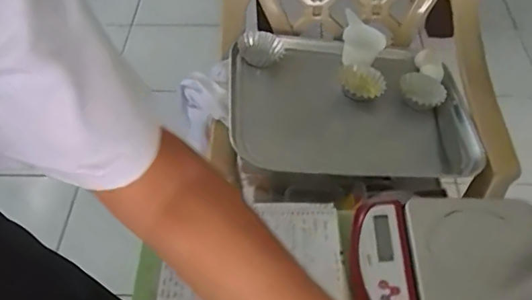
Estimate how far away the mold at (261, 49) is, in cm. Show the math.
Edges: (238, 48), (284, 48)
Actual size ≈ 9.5 cm
Size in pixels = 284 − 238 = 46 px
Focal length ≈ 520 px
Distance from the camera = focal length × actual size / size in pixels = 520 × 9.5 / 46 = 107.4 cm
